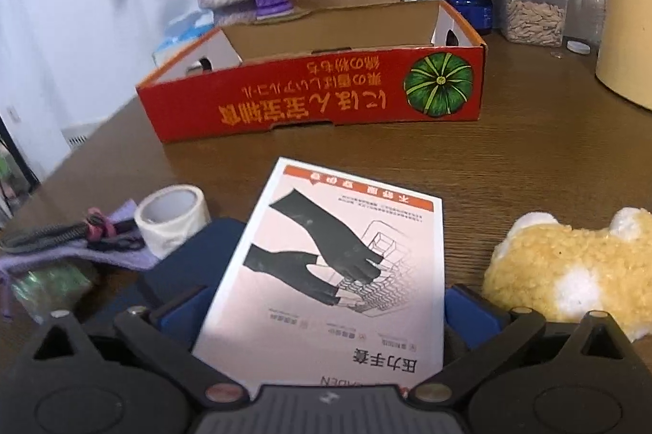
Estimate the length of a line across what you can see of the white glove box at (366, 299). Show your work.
True size ≈ 8.1 cm
Endpoints: (228, 264), (443, 319)
Apparent size = √((443 - 228)² + (319 - 264)²) = 222 px
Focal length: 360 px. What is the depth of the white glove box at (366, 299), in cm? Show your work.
Distance from the camera = focal length × true size / apparent size = 360 × 8.1 / 222 = 13.1 cm
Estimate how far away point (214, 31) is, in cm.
44.7
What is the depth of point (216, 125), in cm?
32.5
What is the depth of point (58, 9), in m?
0.672
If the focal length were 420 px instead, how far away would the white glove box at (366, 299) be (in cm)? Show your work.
Distance from the camera = focal length × true size / apparent size = 420 × 8.1 / 222 = 15.3 cm
